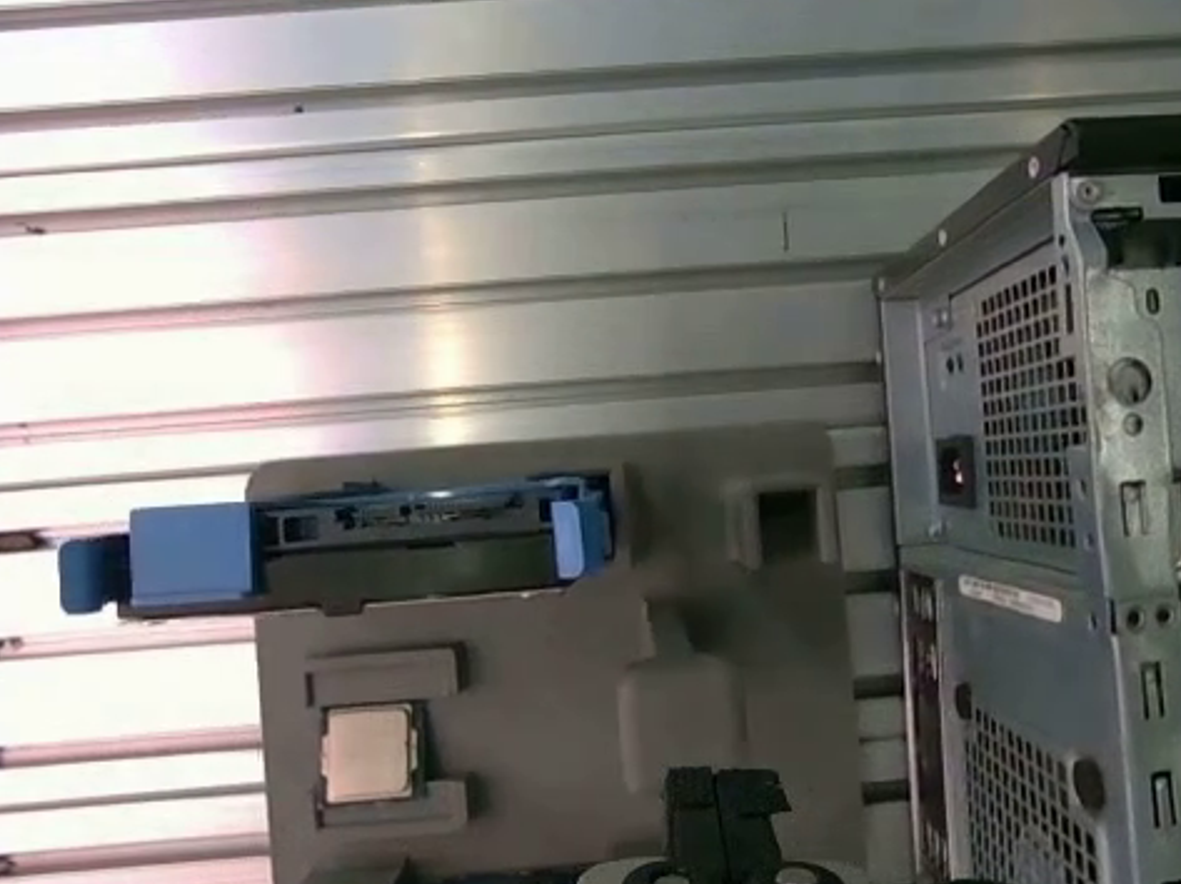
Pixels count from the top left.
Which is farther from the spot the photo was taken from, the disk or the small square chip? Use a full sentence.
In terms of distance to the camera, between the disk and the small square chip the larger belongs to the small square chip.

